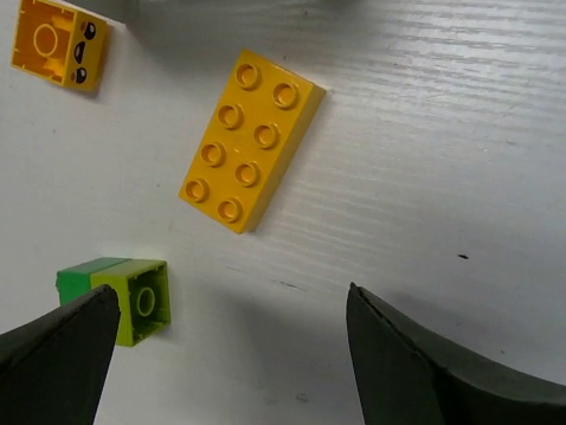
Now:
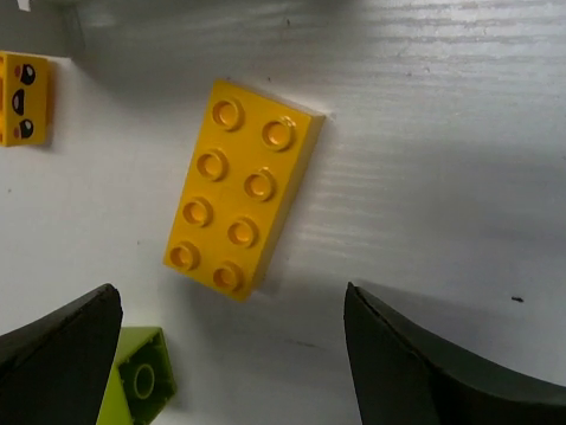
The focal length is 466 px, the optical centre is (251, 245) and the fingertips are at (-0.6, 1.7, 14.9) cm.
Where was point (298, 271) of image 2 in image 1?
[289, 219]
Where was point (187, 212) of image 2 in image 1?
[205, 152]
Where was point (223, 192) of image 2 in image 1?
[236, 138]
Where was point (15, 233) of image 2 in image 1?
[53, 168]
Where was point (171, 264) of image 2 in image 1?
[185, 196]
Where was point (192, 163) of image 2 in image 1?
[215, 113]
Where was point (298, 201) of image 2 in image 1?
[296, 157]
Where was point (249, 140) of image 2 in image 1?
[262, 97]
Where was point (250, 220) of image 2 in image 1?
[254, 164]
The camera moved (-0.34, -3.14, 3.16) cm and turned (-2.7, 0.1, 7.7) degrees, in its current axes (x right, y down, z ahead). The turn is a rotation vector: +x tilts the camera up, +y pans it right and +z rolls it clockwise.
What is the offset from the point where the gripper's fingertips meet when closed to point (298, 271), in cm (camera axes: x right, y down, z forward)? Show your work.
Same point in image 1: (289, 219)
Lens distortion: small
Corrected for the turn = (289, 219) rotated by (2.7, -0.1, -7.7) degrees = (283, 192)
Shift in y = 192 - 271 = -79 px
Pixels from centre = 192 - 245 = -53 px
Depth = (focal length × move down - pixels from centre × move ahead) / shift = (466 × (-3.14) - (-53) × 3.16) / (-79) = (-1463.24 - (-167.48)) / (-79) = -1295.76 / (-79) = 16.4 cm
Right of the camera = (x - centre x) × depth / focal length = (298 - 251) × 16.4 / 466 = 1.7 cm
Down from the camera = (y - centre y) × depth / focal length = (271 - 245) × 16.4 / 466 = 0.9 cm
Offset = (right, down, depth) - fingertips = (1.7, 0.9, 16.4) - (-0.6, 1.7, 14.9) = (2.3, -0.8, 1.5) cm
Between the fingers? maybe
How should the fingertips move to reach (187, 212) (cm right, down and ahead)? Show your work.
Same point in image 1: (205, 152)
Lens distortion: small
Corrected for the turn = (205, 152) rotated by (2.7, -0.1, -7.7) degrees = (190, 136)
Shift in y = 136 - 212 = -76 px
Pixels from centre = 136 - 245 = -109 px
Depth = (focal length × move down - pixels from centre × move ahead) / shift = (466 × (-3.14) - (-109) × 3.16) / (-76) = (-1463.24 - (-344.44)) / (-76) = -1118.8 / (-76) = 14.7 cm
Right of the camera = (x - centre x) × depth / focal length = (187 - 251) × 14.7 / 466 = -2.0 cm
Down from the camera = (y - centre y) × depth / focal length = (212 - 245) × 14.7 / 466 = -1.0 cm
Offset = (right, down, depth) - fingertips = (-2.0, -1.0, 14.7) - (-0.6, 1.7, 14.9) = (-1.4, -2.7, -0.2) cm
Between the fingers? no
